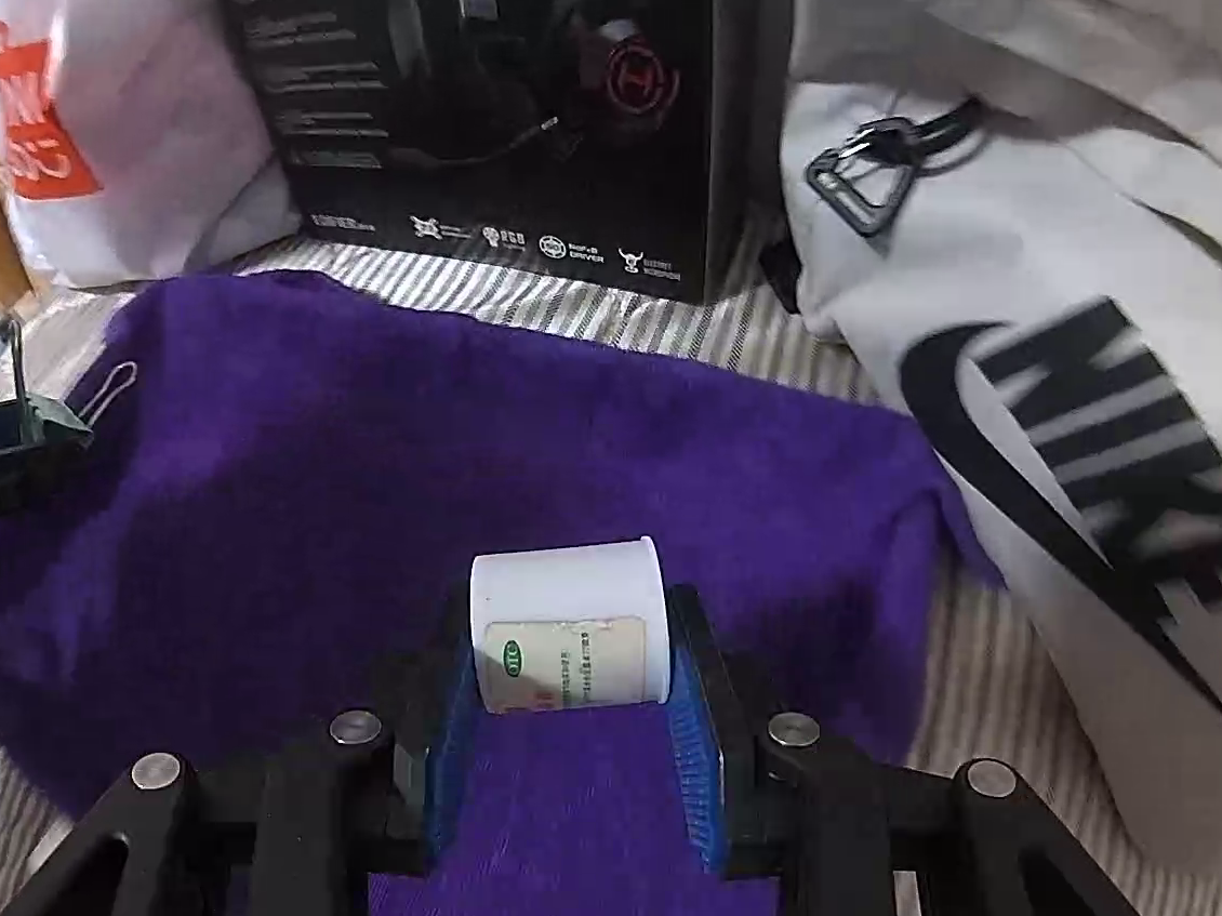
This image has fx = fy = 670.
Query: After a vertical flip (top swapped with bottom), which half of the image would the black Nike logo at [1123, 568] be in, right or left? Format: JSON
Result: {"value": "right"}
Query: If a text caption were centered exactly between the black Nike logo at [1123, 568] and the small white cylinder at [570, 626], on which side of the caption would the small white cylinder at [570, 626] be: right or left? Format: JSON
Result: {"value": "left"}
